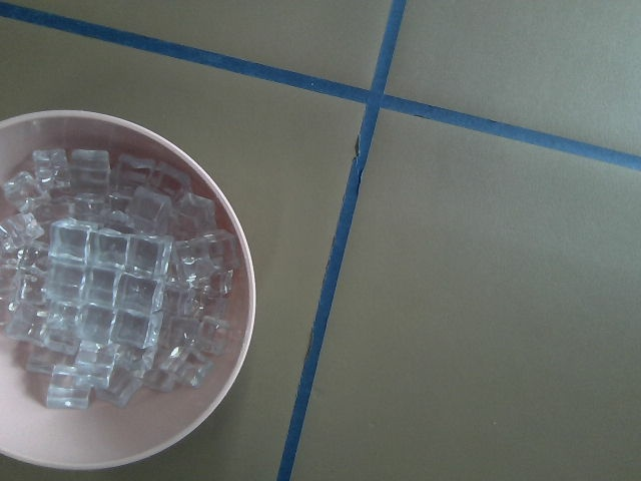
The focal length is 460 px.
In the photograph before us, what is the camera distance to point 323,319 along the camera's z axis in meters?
0.356

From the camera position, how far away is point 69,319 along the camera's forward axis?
299 millimetres

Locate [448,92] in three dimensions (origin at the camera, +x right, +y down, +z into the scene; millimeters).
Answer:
(94, -109, 344)

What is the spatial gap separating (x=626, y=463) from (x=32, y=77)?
548mm

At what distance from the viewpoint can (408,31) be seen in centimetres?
34.1

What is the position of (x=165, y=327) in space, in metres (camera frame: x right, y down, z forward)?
(-0.103, 0.058, 0.306)

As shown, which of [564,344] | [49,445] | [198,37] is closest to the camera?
[49,445]

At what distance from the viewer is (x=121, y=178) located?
0.986 feet

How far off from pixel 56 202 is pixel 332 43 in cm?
21.9

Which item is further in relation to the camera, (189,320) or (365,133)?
(365,133)

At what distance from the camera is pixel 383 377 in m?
0.361

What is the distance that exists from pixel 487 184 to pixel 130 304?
0.266m

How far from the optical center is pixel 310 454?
1.197 feet

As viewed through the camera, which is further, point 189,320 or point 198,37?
point 198,37

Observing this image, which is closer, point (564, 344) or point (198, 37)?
point (198, 37)

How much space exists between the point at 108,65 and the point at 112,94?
0.021 meters

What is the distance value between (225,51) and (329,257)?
169 mm

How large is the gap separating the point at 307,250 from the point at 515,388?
0.643 ft

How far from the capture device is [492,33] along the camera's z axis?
34.2 centimetres

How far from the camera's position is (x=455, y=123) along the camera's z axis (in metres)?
0.346

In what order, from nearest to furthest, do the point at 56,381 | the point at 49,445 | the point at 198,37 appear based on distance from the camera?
the point at 49,445
the point at 56,381
the point at 198,37

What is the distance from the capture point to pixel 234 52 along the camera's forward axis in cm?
33.9

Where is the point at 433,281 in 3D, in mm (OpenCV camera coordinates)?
(86, 32, 356)
